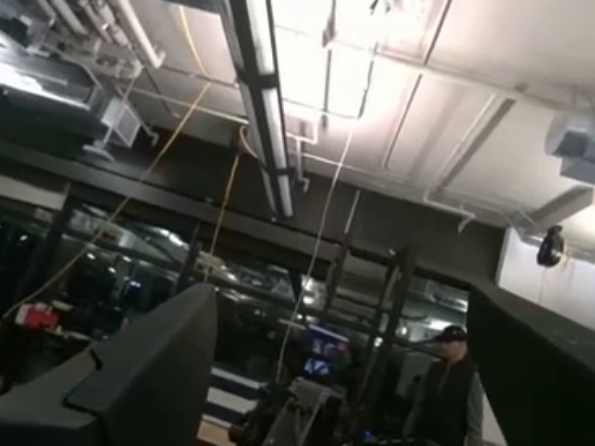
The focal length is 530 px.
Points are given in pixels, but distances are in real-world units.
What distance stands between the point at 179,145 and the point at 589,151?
151.27 inches

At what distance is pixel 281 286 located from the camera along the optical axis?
4.977 metres

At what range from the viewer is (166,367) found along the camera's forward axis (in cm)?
7.6

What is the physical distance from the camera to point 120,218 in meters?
5.193

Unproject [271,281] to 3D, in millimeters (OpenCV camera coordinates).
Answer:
(-246, 551, 4995)

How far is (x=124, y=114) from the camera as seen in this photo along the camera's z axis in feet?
16.481

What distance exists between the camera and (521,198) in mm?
4386

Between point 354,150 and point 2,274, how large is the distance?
3555 millimetres

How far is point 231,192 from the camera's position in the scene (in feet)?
17.167

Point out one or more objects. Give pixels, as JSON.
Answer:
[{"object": "person", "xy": [445, 390]}]

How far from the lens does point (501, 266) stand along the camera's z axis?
191.41 inches

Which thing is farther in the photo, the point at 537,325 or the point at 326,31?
the point at 326,31

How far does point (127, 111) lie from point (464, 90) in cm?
326.6

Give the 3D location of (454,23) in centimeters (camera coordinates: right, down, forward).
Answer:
(82.2, -104.3, 271.2)

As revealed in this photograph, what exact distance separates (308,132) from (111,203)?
7.134 feet

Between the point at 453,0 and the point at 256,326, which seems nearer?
the point at 453,0

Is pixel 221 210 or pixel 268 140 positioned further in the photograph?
pixel 221 210

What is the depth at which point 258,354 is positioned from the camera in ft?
15.815
